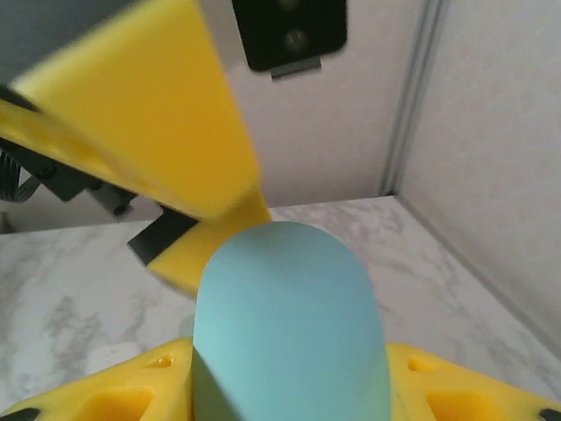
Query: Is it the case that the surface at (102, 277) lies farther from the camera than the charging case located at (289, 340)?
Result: Yes.
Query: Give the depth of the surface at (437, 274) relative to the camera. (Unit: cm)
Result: 66.2 centimetres.
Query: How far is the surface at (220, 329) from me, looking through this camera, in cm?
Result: 8.8 centimetres.
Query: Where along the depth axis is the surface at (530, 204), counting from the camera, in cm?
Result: 59.0 centimetres.
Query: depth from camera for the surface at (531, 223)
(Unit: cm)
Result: 59.2 centimetres.
